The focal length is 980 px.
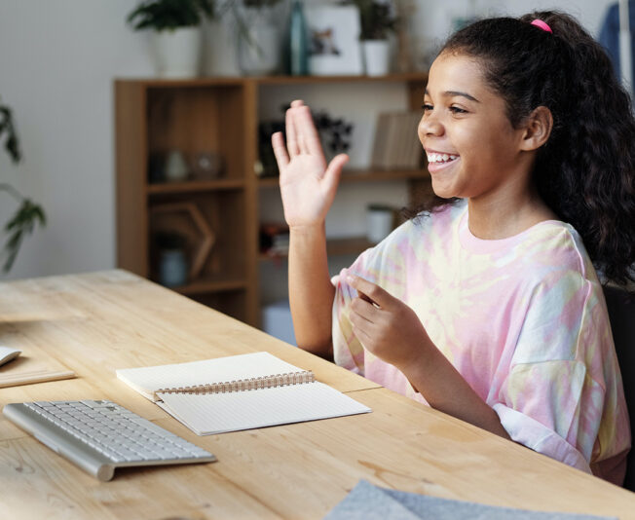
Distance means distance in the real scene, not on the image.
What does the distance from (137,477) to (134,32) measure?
10.2ft

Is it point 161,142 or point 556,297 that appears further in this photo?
point 161,142

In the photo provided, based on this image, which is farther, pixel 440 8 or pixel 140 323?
pixel 440 8

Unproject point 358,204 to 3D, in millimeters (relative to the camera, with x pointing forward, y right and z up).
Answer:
(4488, 189, 251)

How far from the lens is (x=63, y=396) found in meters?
1.41

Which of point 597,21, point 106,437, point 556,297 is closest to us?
point 106,437

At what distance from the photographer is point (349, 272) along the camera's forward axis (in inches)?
74.5

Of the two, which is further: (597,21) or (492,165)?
(597,21)

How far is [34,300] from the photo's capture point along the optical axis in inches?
82.5

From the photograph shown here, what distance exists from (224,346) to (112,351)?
19 cm

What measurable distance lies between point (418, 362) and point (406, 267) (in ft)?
1.41

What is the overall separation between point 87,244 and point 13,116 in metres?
0.58

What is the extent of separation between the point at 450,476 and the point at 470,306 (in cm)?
58

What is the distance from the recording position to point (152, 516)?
0.98 meters

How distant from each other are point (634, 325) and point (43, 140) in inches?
110

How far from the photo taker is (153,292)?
2.15 metres

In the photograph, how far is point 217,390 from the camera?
141 centimetres

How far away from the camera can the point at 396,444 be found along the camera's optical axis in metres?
1.18

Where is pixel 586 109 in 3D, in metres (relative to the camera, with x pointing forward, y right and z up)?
(1.59, 0.44, 0.24)

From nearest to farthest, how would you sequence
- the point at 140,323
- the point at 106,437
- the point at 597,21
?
the point at 106,437, the point at 140,323, the point at 597,21

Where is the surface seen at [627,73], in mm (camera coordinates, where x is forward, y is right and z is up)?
(3857, 1215, 731)

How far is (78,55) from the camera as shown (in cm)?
382

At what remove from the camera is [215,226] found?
13.9 feet
